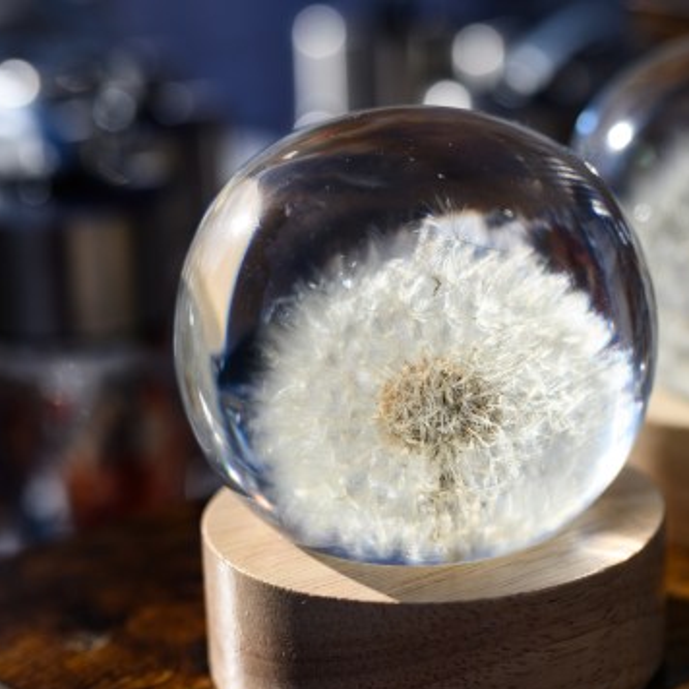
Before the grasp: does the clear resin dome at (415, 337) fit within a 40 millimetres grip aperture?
nope
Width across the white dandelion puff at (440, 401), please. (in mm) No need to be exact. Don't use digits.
sixty-three millimetres
